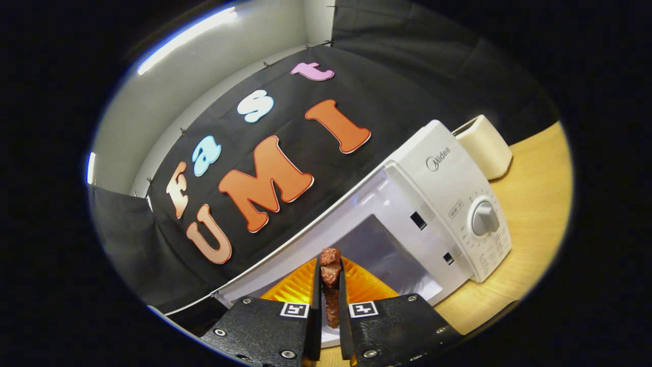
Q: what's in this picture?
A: a black gripper holds a lumpy reddish-brown item in front of a white microwave, with colorful letters on a dark backdrop behind it.
Q: Pixel (338, 221) and the food near (330, 272): distance in mm?
A: The 3D distance between pixel (338, 221) and the food near (330, 272) comes to 59mm.
Q: Please report the distance between the lens and pixel (404, 79). [mm]
A: The distance between the lens and pixel (404, 79) is 627mm.
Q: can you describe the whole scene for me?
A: it's a tilted fisheye view with a black two-finger gripper at the bottom, pinching a lumpy brown item in front of an open white microwave on a light wooden surface. behind it is a black curtain with big colorful letters spelling "fast umi", and a bright strip light shows at the upper left. a cream-colored object sits behind the microwave on the right.
